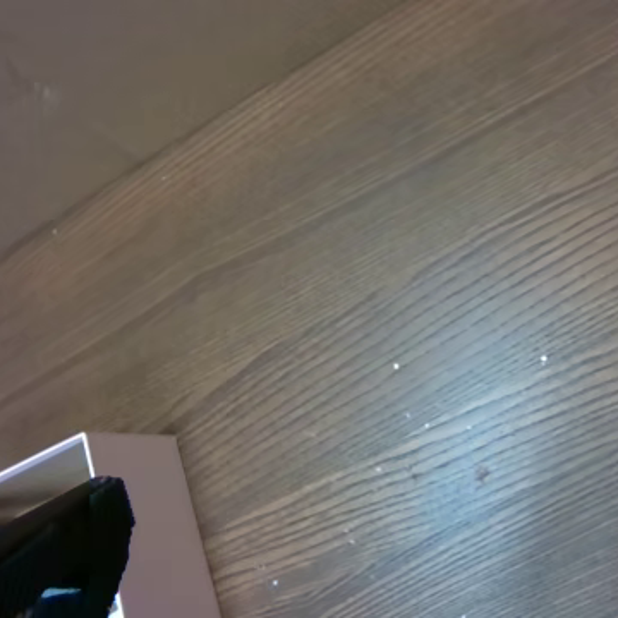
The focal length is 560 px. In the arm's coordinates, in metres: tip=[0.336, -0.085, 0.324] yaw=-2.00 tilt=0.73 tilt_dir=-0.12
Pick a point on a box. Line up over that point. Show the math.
Box: at (169, 581)
Where the gripper would land: (508, 468)
Error right in the picture: about -0.243 m
Error up in the picture: about -0.082 m
Picture right, in the arm's axes = (cos(yaw), sin(yaw)) = (cos(-2.00), sin(-2.00)) = (-0.416, -0.909)
Picture up, in the arm's axes = (-sin(yaw), cos(yaw)) = (0.909, -0.416)
Move = error right * picture right + error up * picture up = -0.243 * (-0.416, -0.909) + (-0.082) * (0.909, -0.416) = (0.027, 0.255) m
Goal = tip + move = (0.336, -0.085) + (0.027, 0.255) = (0.363, 0.170) m
Distance to move = sqrt(0.027^2 + 0.255^2) = 0.256 m
Already lined up (within 0.02 m)? 0.256 >= 0.02, so no
